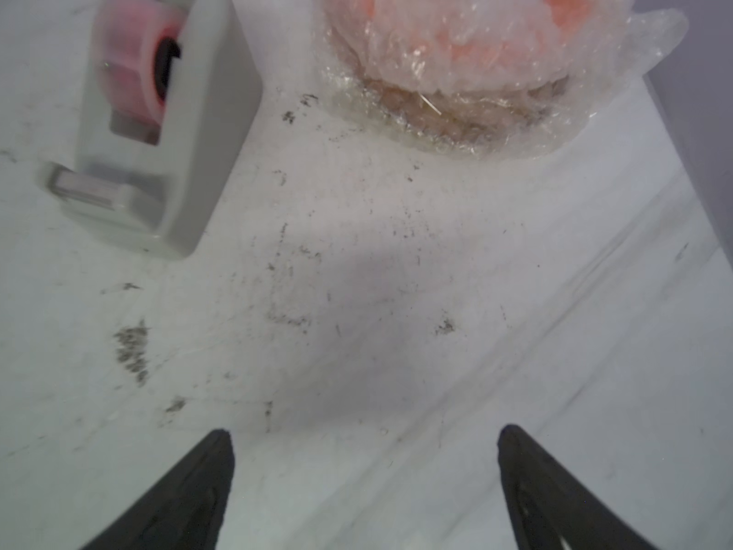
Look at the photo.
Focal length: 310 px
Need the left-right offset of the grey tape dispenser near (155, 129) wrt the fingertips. I'd say 9.3 centimetres left.
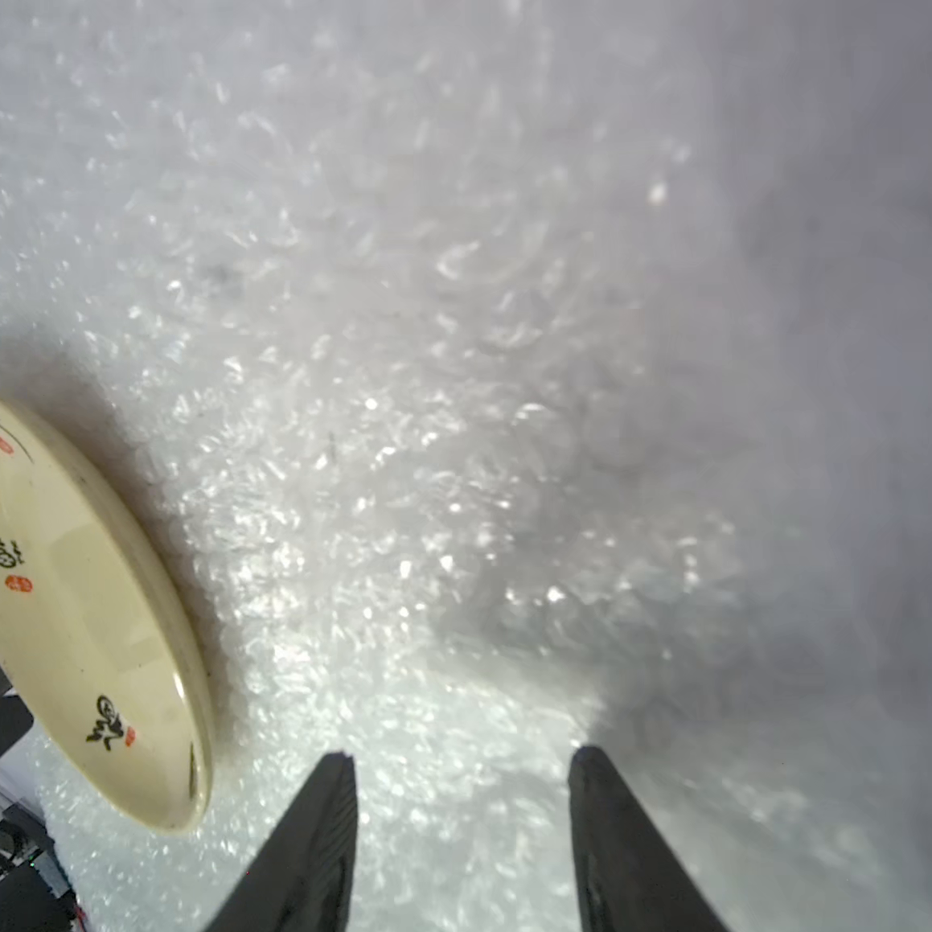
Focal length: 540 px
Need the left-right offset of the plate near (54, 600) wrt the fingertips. I'd say 14.6 centimetres left.
